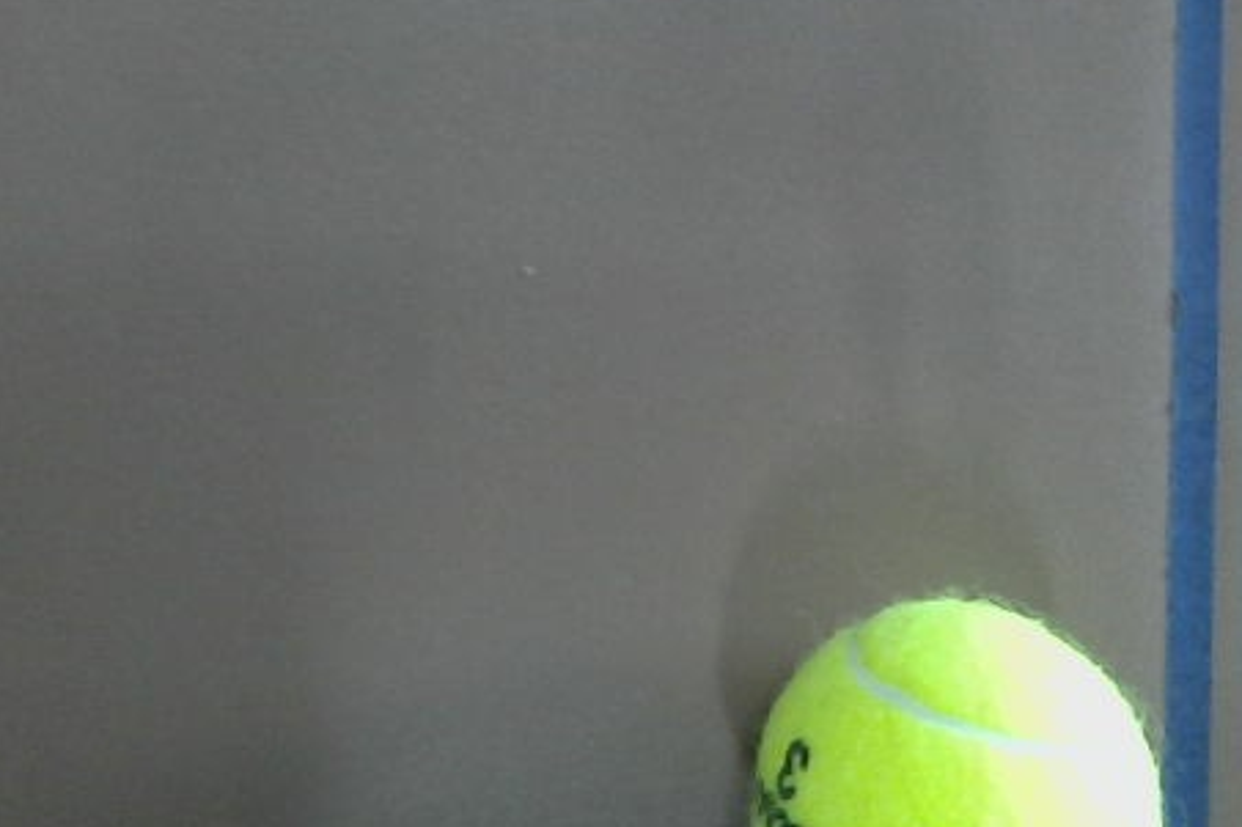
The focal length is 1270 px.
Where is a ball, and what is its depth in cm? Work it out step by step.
Pixel: (960, 795)
Endpoints: (757, 772), (1155, 772)
Apparent size = 1155 - 757 = 398 px
Real size: about 6.5 cm
Depth = focal length * real size / apparent size = 1270 * 6.5 / 398 = 20.7 cm
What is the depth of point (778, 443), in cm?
25.1
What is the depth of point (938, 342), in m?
0.255
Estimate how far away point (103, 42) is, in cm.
23.5
